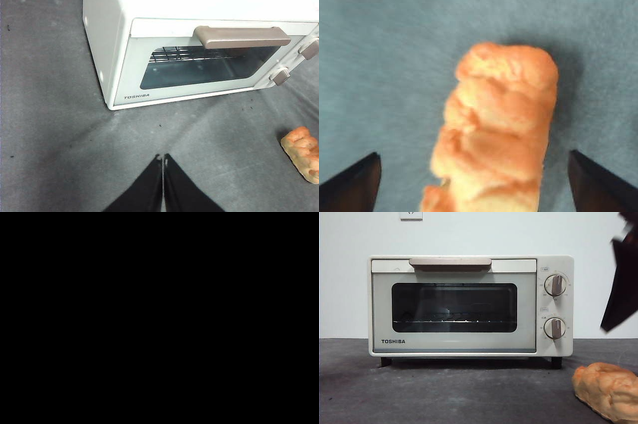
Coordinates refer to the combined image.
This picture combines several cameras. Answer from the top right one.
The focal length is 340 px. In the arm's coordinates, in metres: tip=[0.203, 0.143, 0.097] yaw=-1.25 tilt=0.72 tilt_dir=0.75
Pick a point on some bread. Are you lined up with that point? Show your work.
Bread: at (490, 146)
Where the gripper would land, going straight down: (499, 165)
Error right in the image ≈ -0.005 m
Error up in the image ≈ 0.009 m
Image right, in the arm's axes = (cos(yaw), sin(yaw)) = (cos(-1.25), sin(-1.25)) = (0.315, -0.949)
Image up, in the arm's axes = (-sin(yaw), cos(yaw)) = (0.949, 0.315)
Move = error right × image right + error up × image up = -0.005 × (0.315, -0.949) + 0.009 × (0.949, 0.315) = (0.007, 0.008) m
New position = tip + move = (0.203, 0.143) + (0.007, 0.008) = (0.210, 0.151) m
Length of the move = √(0.007² + 0.008²) = 0.011 m
Lined up (within 0.02 m)? 0.011 < 0.02, so yes
